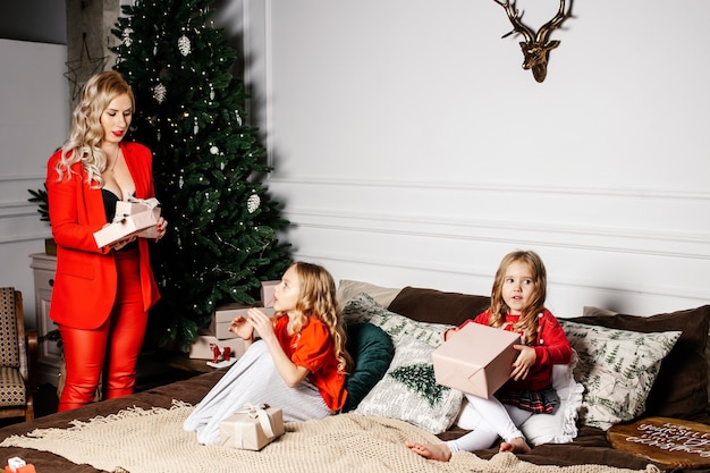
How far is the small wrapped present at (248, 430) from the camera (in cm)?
262.9
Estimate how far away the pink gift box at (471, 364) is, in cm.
271.1
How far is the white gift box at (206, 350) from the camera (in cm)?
425.8
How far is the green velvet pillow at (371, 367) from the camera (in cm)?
326.4
